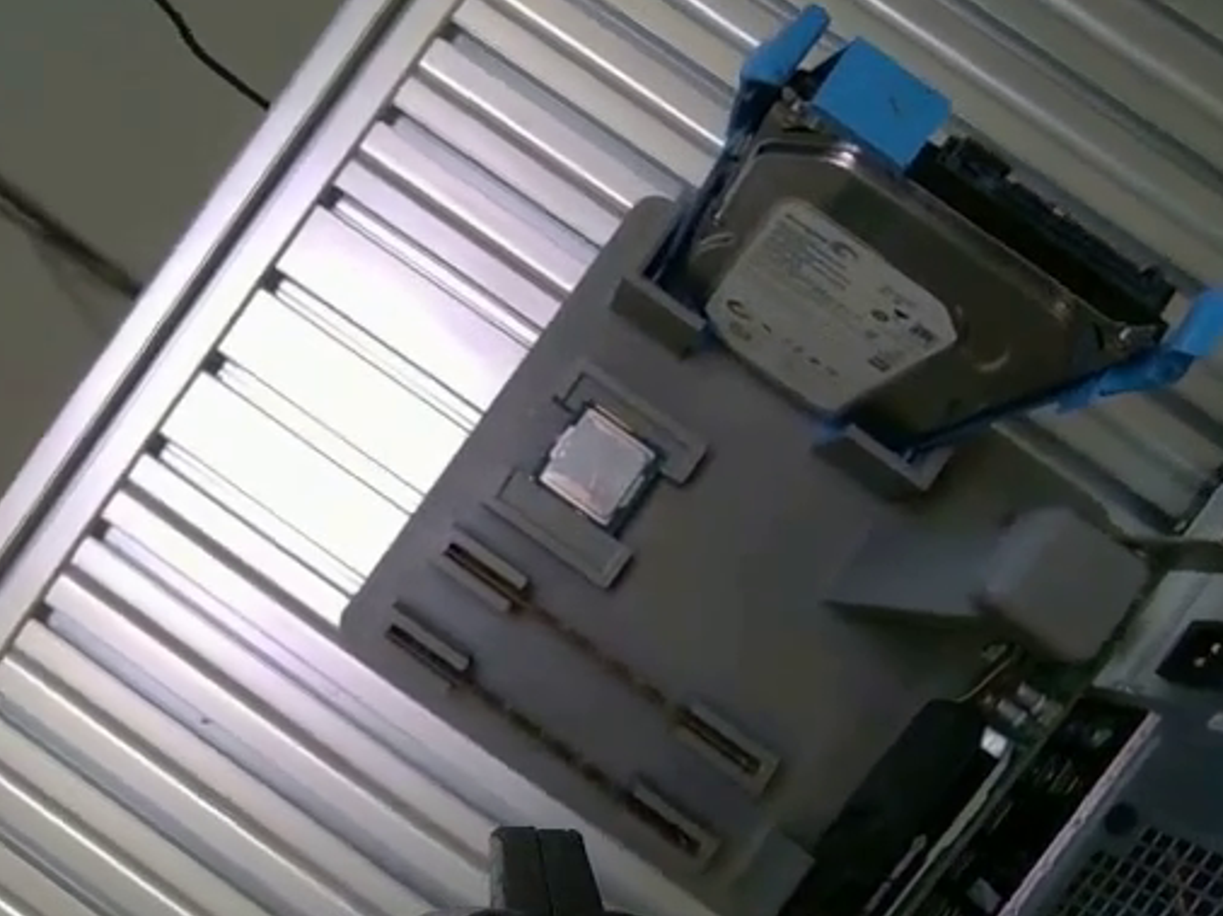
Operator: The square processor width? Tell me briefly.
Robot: 3.5 centimetres
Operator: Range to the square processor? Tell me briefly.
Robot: 34.6 centimetres from the camera.
